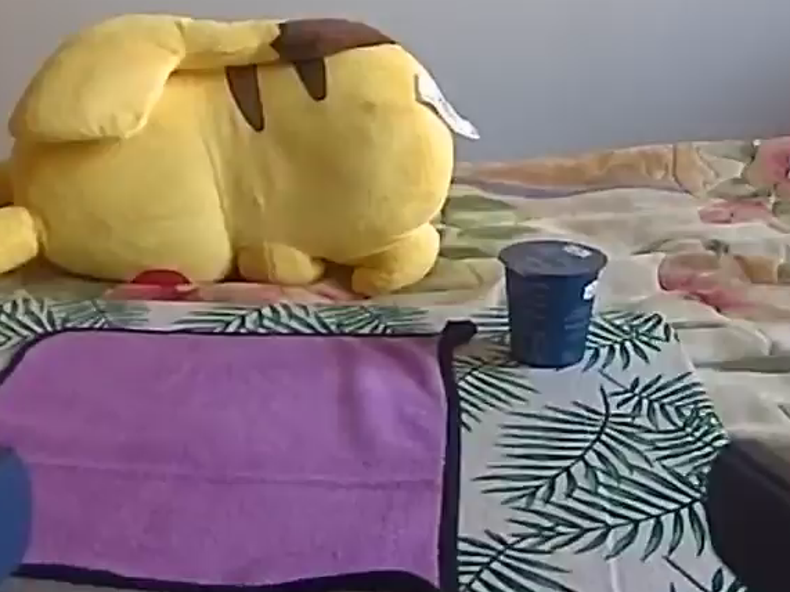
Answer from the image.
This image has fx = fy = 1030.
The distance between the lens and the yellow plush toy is 83.7 cm.
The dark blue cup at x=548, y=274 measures 5.3 cm across.
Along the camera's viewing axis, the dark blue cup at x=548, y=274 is 62.2 cm out.
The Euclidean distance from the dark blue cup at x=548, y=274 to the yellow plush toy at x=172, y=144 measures 36.1 cm.
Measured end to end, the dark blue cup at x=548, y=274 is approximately 8.2 cm.
